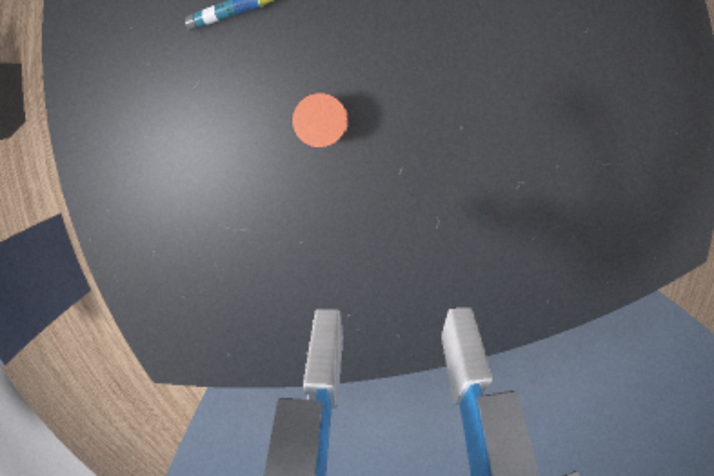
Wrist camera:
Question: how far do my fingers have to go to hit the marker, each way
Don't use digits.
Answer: Left: twelve centimetres / up: fourteen centimetres / forward: seventeen centimetres.

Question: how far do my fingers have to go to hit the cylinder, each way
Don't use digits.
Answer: Left: four centimetres / up: five centimetres / forward: twelve centimetres.

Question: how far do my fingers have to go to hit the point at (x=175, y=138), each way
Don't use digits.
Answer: Left: eighteen centimetres / up: three centimetres / forward: sixteen centimetres.

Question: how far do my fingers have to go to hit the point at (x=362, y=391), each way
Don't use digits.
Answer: Left: one centimetre / down: thirty-seven centimetres / forward: fifteen centimetres.

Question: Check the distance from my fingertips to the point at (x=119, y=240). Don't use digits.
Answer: Thirty-two centimetres.

